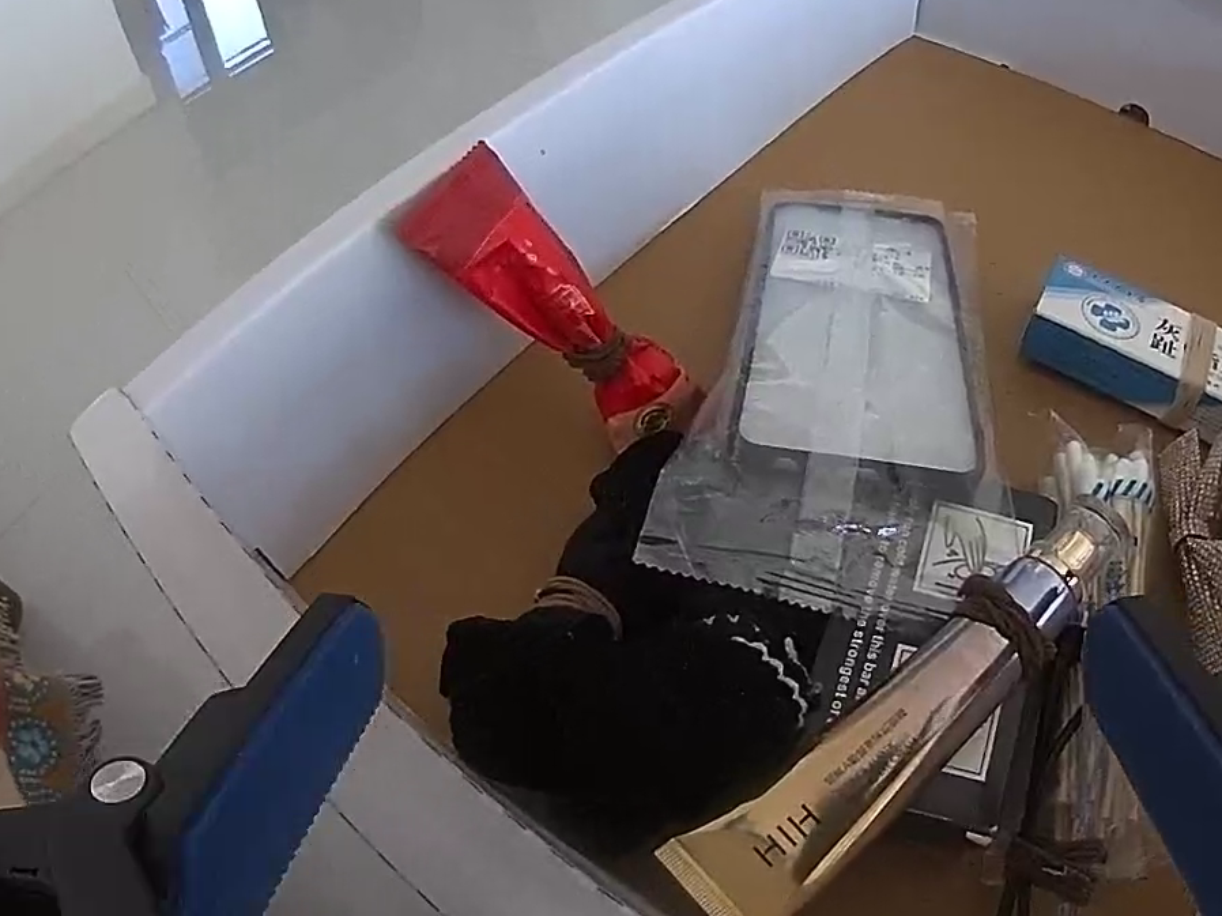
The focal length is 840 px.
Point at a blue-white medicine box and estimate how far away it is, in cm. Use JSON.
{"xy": [1168, 357], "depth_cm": 25.4}
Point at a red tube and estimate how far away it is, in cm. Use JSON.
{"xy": [545, 291], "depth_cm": 20.6}
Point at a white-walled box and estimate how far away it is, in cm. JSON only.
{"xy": [694, 33], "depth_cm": 28.7}
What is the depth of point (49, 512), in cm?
81.4
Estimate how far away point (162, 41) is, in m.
1.802
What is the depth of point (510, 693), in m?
0.162
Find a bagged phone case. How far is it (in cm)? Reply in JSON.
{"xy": [857, 346], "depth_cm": 24.1}
